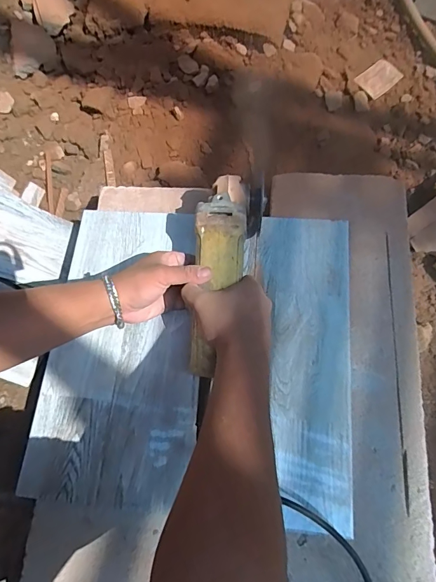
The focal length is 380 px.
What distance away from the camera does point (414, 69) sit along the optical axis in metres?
0.76

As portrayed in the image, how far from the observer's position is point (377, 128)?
2.382 ft

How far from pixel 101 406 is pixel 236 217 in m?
0.30

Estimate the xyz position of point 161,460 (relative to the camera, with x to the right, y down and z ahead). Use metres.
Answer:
(-0.069, 0.206, 0.466)

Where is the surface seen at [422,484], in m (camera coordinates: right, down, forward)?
(0.238, 0.224, 0.446)

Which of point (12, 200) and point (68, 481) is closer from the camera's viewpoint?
point (68, 481)

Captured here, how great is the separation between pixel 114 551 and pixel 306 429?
26.5 centimetres

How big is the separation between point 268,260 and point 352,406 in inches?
8.67

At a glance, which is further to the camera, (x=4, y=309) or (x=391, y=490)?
(x=391, y=490)

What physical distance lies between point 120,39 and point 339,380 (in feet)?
2.59

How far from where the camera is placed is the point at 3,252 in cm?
59.0

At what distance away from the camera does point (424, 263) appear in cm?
61.6

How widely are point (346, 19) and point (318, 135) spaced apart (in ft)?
1.09

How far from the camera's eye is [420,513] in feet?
1.43

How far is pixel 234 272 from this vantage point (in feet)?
1.53

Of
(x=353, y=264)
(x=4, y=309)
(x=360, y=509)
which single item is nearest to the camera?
(x=4, y=309)

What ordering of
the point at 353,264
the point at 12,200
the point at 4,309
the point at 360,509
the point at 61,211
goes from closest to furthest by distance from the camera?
the point at 4,309 < the point at 360,509 < the point at 353,264 < the point at 12,200 < the point at 61,211

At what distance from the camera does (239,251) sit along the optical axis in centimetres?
47.9

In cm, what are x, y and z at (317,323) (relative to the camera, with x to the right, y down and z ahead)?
(13.1, 4.3, 50.6)

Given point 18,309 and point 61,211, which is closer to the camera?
point 18,309

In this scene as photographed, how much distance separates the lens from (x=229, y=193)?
0.49 m

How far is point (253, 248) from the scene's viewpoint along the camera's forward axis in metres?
0.55

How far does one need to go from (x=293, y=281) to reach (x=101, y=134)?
0.49 metres
